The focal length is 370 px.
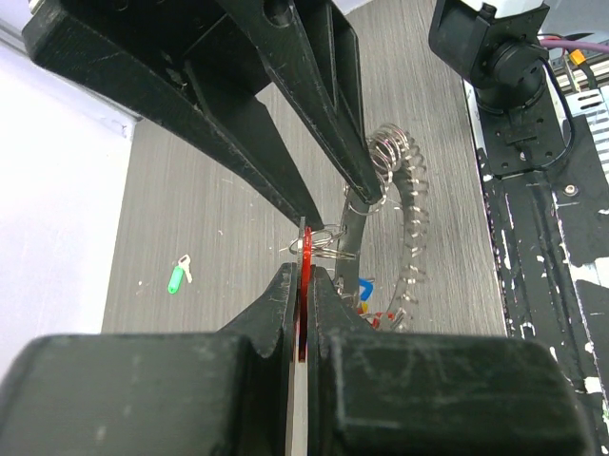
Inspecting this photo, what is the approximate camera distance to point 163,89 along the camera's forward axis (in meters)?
0.128

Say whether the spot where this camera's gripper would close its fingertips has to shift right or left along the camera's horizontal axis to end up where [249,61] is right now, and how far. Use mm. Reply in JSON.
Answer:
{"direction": "left", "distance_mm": 22}

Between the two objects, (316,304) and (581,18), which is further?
(581,18)

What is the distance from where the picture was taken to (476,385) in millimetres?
32

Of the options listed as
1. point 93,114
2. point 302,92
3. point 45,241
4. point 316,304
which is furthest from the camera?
point 93,114

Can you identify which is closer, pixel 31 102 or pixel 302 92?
pixel 302 92

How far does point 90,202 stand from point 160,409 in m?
0.875

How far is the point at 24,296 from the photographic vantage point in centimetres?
65.3

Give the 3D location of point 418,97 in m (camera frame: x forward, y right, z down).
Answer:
(0.485, 0.148, -0.174)

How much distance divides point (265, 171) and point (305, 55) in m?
0.046

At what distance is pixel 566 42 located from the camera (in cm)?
39.6

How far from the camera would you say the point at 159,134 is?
80.7 centimetres

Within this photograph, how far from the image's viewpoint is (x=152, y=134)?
82.2 cm

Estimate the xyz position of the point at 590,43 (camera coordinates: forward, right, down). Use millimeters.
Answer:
(384, 297, -194)

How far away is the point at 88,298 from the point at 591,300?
31.76 inches

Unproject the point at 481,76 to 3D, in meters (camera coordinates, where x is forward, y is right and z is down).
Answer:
(0.332, 0.159, -0.138)

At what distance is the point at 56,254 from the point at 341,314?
78.6 cm

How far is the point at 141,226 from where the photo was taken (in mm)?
746

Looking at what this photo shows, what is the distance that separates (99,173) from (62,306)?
291 millimetres

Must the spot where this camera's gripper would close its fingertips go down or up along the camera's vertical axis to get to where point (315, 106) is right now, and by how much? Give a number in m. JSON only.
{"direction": "up", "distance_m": 0.060}

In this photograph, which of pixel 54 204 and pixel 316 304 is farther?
pixel 54 204

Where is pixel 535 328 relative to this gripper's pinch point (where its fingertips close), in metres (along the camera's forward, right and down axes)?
(0.196, 0.218, 0.075)

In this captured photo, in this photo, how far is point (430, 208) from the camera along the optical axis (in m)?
0.434

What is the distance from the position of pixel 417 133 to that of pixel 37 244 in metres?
0.690

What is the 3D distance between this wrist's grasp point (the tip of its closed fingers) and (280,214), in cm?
41.1

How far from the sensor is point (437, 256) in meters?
0.414

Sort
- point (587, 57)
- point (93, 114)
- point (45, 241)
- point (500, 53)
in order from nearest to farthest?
point (500, 53) → point (587, 57) → point (45, 241) → point (93, 114)
